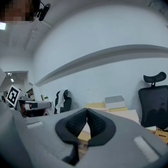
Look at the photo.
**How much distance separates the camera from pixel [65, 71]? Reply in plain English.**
In camera coordinates, pixel [65, 71] has a depth of 104.3 cm.

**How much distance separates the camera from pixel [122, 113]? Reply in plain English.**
In camera coordinates, pixel [122, 113] has a depth of 39.0 cm.

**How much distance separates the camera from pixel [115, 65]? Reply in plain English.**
In camera coordinates, pixel [115, 65] has a depth of 65.0 cm.

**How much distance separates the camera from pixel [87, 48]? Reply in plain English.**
In camera coordinates, pixel [87, 48] has a depth of 62.4 cm.

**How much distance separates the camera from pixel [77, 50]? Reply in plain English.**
In camera coordinates, pixel [77, 50] has a depth of 69.4 cm.

